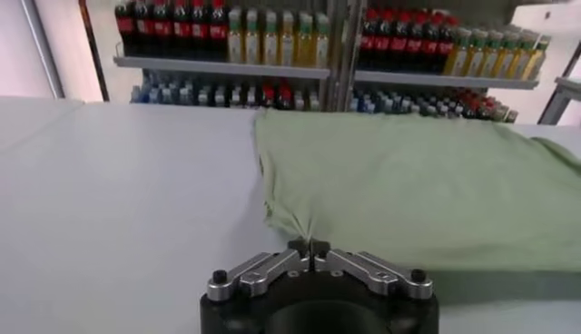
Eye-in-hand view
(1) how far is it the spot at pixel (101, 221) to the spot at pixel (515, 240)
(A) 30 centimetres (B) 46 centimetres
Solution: B
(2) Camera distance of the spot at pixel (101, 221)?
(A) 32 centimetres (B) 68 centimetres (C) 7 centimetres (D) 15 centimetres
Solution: A
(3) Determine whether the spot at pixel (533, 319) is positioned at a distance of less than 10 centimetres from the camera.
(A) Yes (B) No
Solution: B
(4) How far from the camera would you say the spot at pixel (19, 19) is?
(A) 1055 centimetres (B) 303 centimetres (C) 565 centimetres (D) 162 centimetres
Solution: D
